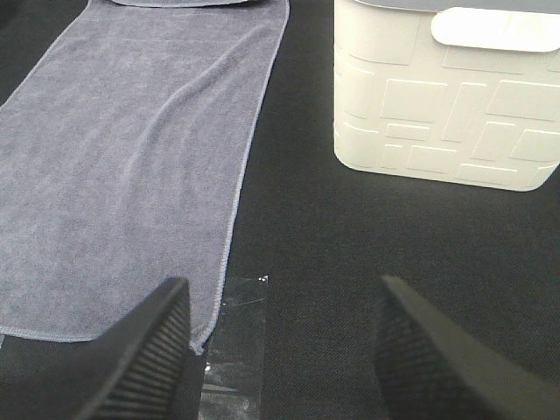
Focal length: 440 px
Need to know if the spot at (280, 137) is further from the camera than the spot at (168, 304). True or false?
True
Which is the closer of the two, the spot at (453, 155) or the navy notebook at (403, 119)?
Can't see any navy notebook
